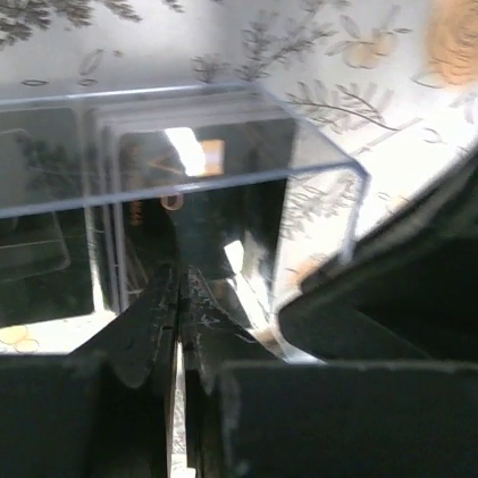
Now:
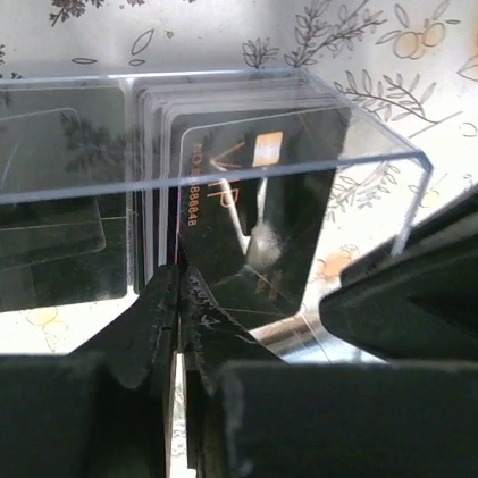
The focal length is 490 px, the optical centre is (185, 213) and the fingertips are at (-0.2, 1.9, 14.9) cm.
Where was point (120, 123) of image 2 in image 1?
[76, 142]
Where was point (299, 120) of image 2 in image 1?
[246, 133]
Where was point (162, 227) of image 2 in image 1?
[122, 243]
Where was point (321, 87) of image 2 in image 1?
[271, 100]
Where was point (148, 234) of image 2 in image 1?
[109, 250]
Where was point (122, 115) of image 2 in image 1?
[76, 134]
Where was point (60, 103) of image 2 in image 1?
[13, 125]
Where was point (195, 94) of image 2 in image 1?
[146, 111]
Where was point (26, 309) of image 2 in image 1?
out of view
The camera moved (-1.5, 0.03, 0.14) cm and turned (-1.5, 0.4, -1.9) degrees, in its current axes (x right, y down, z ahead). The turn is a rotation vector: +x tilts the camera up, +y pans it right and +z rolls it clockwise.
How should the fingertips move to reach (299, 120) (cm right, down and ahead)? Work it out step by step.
Match in image 1: (246, 133)
Lens distortion: small
With the camera's turn undone = (246, 133) rotated by (1.5, -0.4, 1.9) degrees = (246, 122)
Parallax in x = 246 - 299 = -53 px
Pixels from centre = 246 - 185 = 61 px
Depth = (focal length * move right - pixels from centre * move ahead) / parallax = (490 * (-1.5) - 61 * 0.14) / (-53) = (-735 - 8.54) / (-53) = -743.54 / (-53) = 14.0 cm
Right of the camera = (x - centre x) * depth / focal length = (299 - 185) * 14.0 / 490 = 3.3 cm
Down from the camera = (y - centre y) * depth / focal length = (120 - 213) * 14.0 / 490 = -2.7 cm
Offset = (right, down, depth) - fingertips = (3.3, -2.7, 14.0) - (-0.2, 1.9, 14.9) = (3.5, -4.6, -0.9) cm
Would closing now pinch that exact spot? no
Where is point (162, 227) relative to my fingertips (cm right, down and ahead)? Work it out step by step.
Match in image 1: (122, 243)
Lens distortion: small
With the camera's turn undone = (122, 243) rotated by (1.5, -0.4, 1.9) degrees = (118, 228)
Parallax in x = 118 - 162 = -44 px
Pixels from centre = 118 - 185 = -67 px
Depth = (focal length * move right - pixels from centre * move ahead) / parallax = (490 * (-1.5) - (-67) * 0.14) / (-44) = (-735 - (-9.38)) / (-44) = -725.62 / (-44) = 16.5 cm
Right of the camera = (x - centre x) * depth / focal length = (162 - 185) * 16.5 / 490 = -0.8 cm
Down from the camera = (y - centre y) * depth / focal length = (227 - 213) * 16.5 / 490 = 0.5 cm
Offset = (right, down, depth) - fingertips = (-0.8, 0.5, 16.5) - (-0.2, 1.9, 14.9) = (-0.6, -1.4, 1.6) cm
Would closing now pinch that exact spot? no
